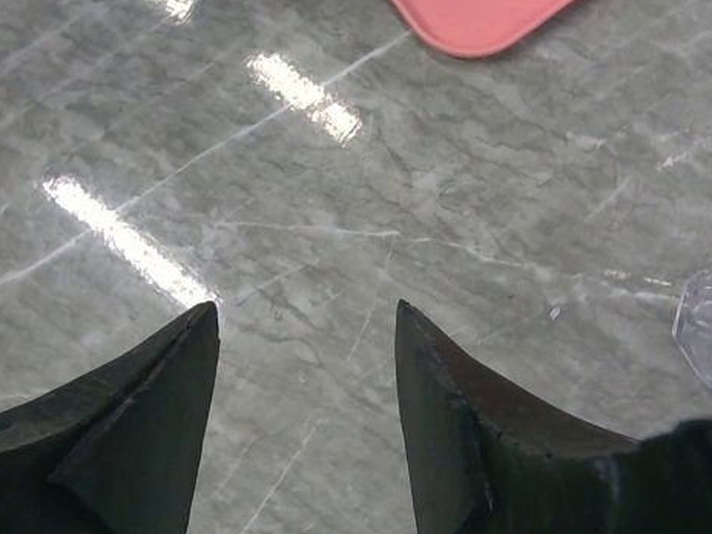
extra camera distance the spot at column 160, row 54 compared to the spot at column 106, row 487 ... 23.3 cm
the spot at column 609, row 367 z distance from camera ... 29.2 cm
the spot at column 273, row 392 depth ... 30.8 cm
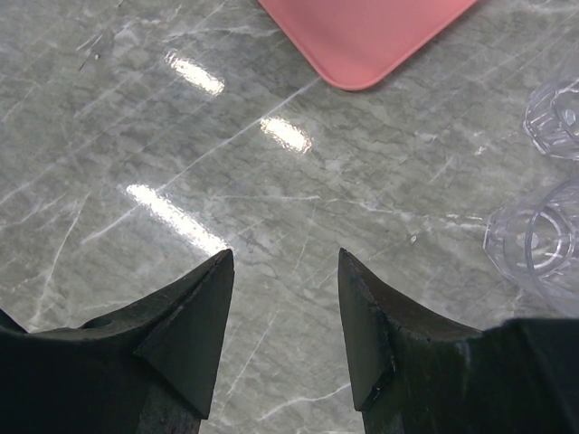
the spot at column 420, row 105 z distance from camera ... 28.6 cm
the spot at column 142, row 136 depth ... 32.1 cm
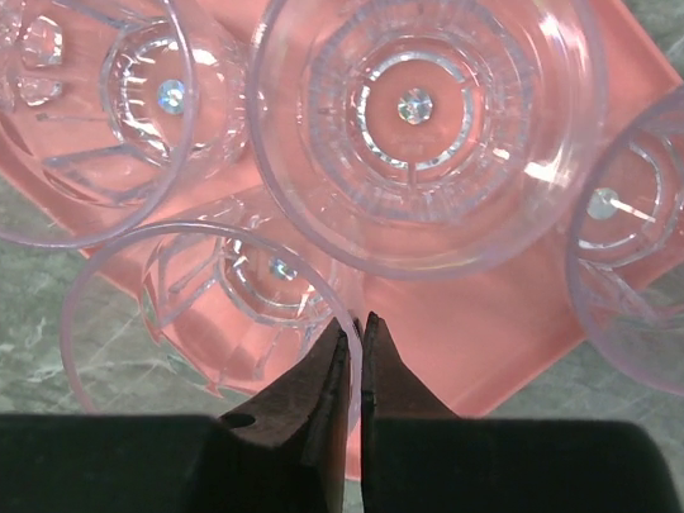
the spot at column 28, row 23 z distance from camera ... 20.5 cm
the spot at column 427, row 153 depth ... 20.3 cm
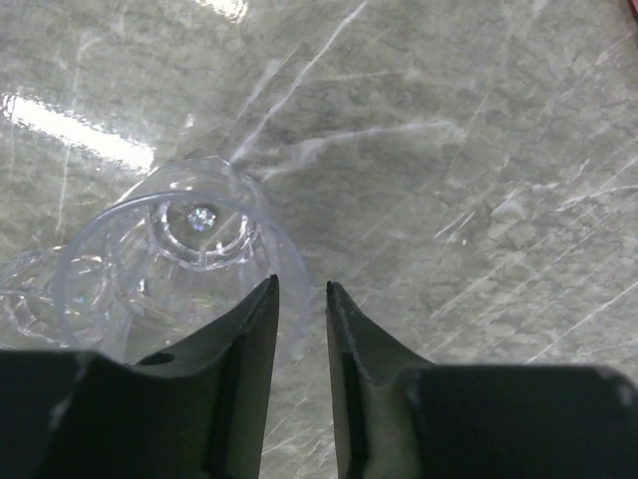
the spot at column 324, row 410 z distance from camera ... 29.5 cm
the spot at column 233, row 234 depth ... 22.0 cm
